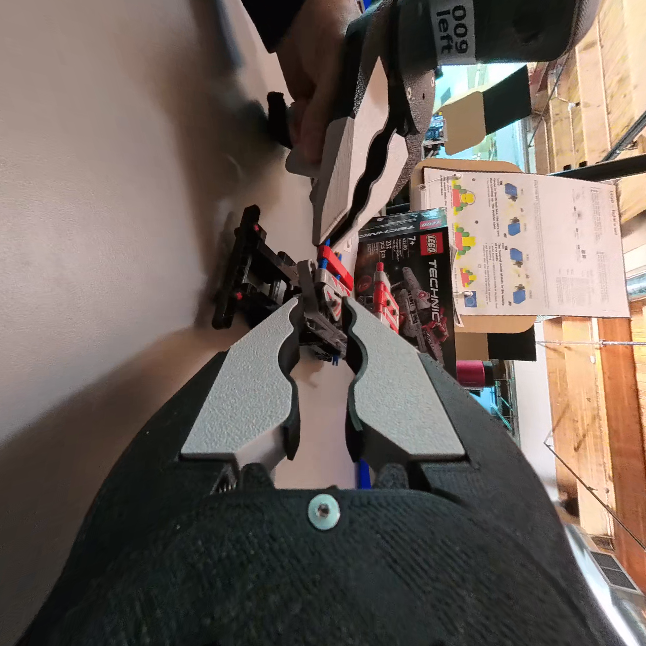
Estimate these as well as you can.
### Give me the range from the camera to the red beam at (335, 265). In millimeters, please.
around 158 millimeters

### How far is the red beam at (335, 265) away from the spot at pixel (160, 385) (millimeters)?
around 109 millimeters

### distance camera the spot at pixel (47, 380)
In millimeters, please.
around 92 millimeters

### depth from camera for the spot at pixel (286, 42)
In millimeters, please.
around 187 millimeters

### From the spot at pixel (459, 363), how far is the spot at pixel (156, 419) (millimeters)?
around 626 millimeters

